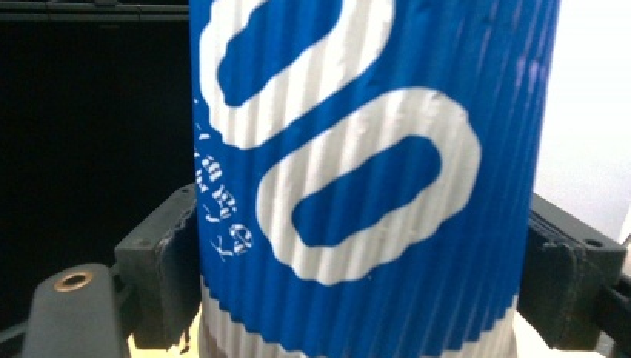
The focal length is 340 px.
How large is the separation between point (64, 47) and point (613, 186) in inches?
75.75

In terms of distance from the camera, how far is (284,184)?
54mm

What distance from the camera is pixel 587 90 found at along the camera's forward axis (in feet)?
4.31

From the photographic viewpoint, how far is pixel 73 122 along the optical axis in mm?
861

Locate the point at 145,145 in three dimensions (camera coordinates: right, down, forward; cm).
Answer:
(-49.7, -9.7, 98.2)

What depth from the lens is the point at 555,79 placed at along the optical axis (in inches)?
54.81

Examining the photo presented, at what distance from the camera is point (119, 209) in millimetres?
1001

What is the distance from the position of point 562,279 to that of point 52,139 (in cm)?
106.7

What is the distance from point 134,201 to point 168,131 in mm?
235

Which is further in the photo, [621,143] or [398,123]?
[621,143]

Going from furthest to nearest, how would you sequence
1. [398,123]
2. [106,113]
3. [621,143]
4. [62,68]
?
[621,143] → [106,113] → [62,68] → [398,123]

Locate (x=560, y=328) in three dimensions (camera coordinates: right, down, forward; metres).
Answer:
(0.050, 0.031, 0.068)

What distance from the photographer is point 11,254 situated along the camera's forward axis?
2.903ft

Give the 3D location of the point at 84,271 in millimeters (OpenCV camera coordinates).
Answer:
(-45, 18, 65)

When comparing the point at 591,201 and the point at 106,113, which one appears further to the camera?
the point at 591,201

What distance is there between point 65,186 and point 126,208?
0.17 meters

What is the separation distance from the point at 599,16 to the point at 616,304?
5.452 feet

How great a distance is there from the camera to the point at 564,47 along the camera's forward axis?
4.379ft

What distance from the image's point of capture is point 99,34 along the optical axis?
818mm

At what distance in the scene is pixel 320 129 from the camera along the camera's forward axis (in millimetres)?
50

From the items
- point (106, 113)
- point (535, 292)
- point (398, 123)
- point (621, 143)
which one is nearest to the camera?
point (398, 123)

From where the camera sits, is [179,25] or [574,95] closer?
[179,25]

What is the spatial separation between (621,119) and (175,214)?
170.7cm
